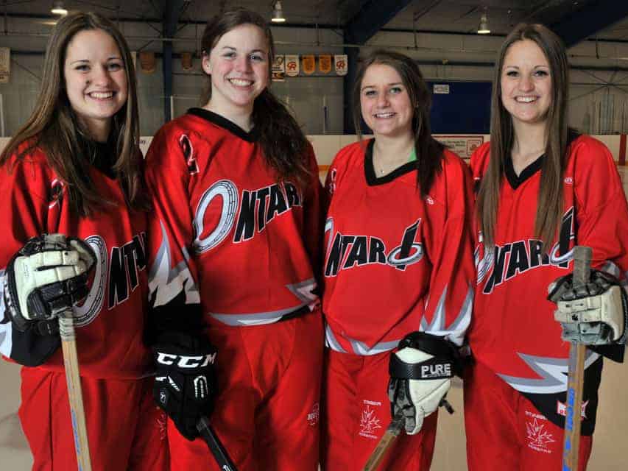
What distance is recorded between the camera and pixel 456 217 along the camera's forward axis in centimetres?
171

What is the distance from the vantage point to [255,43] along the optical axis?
1692 mm

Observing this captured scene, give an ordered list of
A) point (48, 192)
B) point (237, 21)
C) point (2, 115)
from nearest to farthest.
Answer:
point (48, 192) → point (237, 21) → point (2, 115)

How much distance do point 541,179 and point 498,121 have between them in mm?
243

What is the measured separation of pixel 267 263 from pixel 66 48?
0.71 metres

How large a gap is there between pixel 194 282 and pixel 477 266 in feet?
2.49

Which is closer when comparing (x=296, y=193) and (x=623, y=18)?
(x=296, y=193)

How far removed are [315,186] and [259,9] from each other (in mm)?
12881

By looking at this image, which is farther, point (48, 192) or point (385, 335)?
point (385, 335)

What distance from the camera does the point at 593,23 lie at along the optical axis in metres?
14.2

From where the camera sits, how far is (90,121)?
158 centimetres

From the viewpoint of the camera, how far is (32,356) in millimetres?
1383

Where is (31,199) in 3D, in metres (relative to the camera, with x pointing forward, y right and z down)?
(1.40, -0.61, -0.08)

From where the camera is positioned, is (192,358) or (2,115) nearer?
(192,358)

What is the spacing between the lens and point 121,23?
45.4 feet

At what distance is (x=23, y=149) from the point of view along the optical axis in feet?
4.67

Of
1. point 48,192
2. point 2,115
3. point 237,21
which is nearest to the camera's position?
point 48,192

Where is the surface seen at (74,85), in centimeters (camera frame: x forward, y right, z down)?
(151, -56, -35)

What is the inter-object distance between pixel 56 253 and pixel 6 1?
13996 mm

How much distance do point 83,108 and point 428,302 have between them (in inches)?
39.1

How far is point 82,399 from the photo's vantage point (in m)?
1.46

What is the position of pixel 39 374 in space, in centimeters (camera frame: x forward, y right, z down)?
(150, -64, 32)

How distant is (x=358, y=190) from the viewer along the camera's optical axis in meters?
1.84
